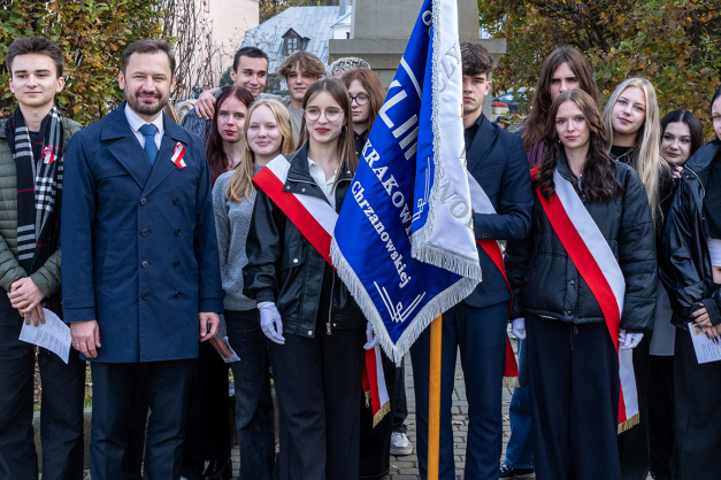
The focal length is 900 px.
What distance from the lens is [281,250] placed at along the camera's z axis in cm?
399

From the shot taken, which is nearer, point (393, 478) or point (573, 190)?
point (573, 190)

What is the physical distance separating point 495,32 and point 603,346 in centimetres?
820

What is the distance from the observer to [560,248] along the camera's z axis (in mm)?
3989

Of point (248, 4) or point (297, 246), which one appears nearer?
point (297, 246)

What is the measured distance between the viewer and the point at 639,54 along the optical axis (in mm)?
7400

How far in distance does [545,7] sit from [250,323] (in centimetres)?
749

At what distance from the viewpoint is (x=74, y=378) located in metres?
4.17

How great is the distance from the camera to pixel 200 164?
4.15m

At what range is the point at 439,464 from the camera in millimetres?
4185

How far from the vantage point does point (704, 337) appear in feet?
13.1

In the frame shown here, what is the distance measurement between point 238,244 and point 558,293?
1.55 m

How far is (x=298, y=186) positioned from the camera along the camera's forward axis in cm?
398

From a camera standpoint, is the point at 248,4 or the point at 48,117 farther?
the point at 248,4

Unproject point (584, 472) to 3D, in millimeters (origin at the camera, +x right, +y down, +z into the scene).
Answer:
(1011, 1048, 4037)

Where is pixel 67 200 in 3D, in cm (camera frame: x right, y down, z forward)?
(-126, -17, 391)

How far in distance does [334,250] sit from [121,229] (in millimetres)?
931

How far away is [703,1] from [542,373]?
13.6 feet

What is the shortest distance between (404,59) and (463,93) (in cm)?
36

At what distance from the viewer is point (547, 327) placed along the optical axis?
4050mm

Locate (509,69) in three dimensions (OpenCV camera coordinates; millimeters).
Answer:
(1861, -2124, 11059)

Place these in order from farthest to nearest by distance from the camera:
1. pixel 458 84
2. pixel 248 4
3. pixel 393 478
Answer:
pixel 248 4 > pixel 393 478 > pixel 458 84

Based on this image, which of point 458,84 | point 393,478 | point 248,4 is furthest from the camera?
point 248,4
